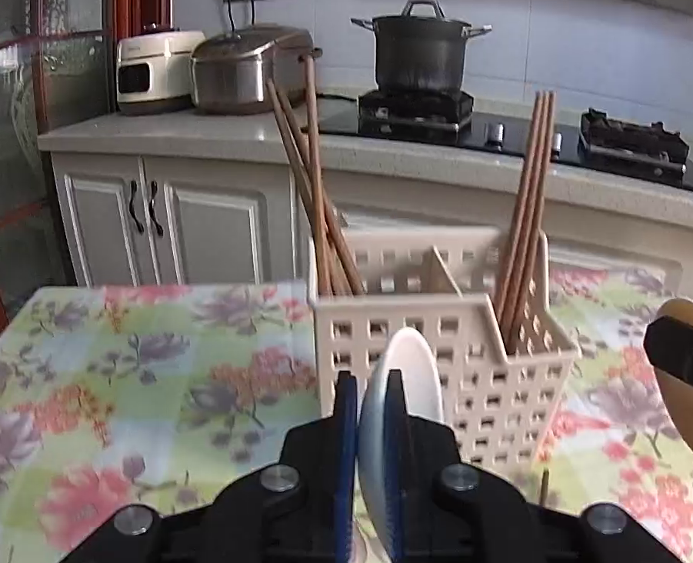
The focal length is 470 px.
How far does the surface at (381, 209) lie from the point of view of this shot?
The camera is separated from the surface at (381, 209) by 79.9 centimetres.
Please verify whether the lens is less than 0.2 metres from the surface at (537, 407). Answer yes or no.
No
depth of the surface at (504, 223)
The camera is separated from the surface at (504, 223) by 72.6 centimetres.
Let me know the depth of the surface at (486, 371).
In this image, the depth of the surface at (486, 371) is roughly 24.0 centimetres.
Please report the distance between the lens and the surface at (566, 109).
The z-distance from the camera to the surface at (566, 109) is 110.1 centimetres.
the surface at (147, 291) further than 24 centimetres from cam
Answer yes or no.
Yes
